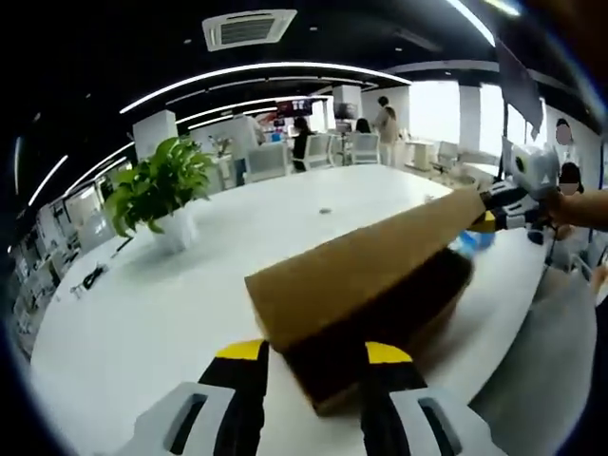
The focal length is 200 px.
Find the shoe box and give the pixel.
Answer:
(381,329)

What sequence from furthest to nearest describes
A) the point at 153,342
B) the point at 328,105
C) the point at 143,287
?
the point at 328,105 → the point at 143,287 → the point at 153,342

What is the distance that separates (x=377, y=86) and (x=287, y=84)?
262.5 centimetres

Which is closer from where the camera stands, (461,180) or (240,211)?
(240,211)

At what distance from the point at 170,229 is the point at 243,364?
1.806 feet

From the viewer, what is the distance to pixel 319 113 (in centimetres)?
534.9

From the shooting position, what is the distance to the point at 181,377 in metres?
0.213

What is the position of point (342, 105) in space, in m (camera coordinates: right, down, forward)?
(0.492, -2.535, 2.867)

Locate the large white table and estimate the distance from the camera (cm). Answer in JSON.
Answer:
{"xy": [161, 313], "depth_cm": 31.8}

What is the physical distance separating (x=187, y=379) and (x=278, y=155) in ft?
6.999

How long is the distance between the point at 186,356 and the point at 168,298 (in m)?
0.173

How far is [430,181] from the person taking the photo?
2.945 ft

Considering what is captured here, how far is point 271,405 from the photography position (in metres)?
0.193

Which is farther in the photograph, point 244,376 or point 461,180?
point 461,180

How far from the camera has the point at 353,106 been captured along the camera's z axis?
9.635 ft

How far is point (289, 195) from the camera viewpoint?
2.636 feet

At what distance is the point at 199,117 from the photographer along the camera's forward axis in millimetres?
4572

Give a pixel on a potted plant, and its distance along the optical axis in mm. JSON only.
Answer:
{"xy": [161, 190], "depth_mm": 396}

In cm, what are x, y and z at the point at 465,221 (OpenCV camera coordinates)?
(15.8, -2.9, 16.7)

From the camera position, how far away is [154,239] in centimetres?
61.0
